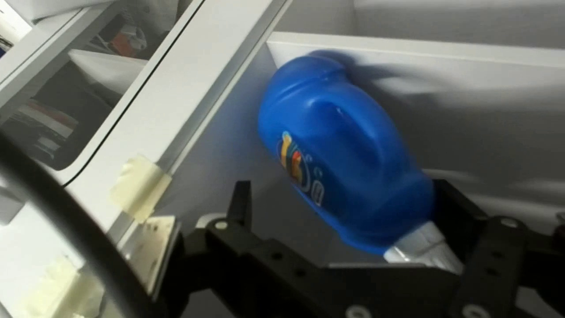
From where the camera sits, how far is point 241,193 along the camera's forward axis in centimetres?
14.3

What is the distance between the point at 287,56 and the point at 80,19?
8.24 inches

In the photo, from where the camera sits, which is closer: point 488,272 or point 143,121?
point 488,272

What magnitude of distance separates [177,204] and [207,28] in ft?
0.370

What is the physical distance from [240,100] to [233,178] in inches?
1.94

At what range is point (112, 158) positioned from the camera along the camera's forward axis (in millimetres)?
164

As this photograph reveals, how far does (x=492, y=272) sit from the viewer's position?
0.277 feet

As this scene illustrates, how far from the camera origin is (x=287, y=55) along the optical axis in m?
0.197

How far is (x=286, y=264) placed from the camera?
3.45 inches

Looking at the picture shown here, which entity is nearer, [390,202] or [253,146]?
[390,202]

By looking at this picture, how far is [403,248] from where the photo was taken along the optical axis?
0.140 meters

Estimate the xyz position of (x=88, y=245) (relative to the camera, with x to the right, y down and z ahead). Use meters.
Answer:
(-0.041, 0.019, 0.070)

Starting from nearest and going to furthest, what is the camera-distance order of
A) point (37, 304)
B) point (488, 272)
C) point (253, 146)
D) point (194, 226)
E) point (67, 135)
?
point (488, 272) < point (37, 304) < point (194, 226) < point (253, 146) < point (67, 135)

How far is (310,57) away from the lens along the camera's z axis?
0.168 metres

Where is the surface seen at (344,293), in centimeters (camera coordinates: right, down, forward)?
(1.4, 3.1, 7.4)

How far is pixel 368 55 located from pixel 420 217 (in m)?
0.082

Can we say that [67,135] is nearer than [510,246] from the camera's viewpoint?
No

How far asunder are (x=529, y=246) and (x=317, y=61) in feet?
0.379

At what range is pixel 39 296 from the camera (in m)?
0.129

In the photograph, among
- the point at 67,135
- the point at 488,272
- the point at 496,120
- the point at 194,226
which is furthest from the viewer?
the point at 67,135

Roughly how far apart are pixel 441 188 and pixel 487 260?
6.3 centimetres

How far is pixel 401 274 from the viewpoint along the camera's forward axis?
0.304 feet

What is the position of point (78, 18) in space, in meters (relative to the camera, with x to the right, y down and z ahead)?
(-0.178, -0.123, 0.285)
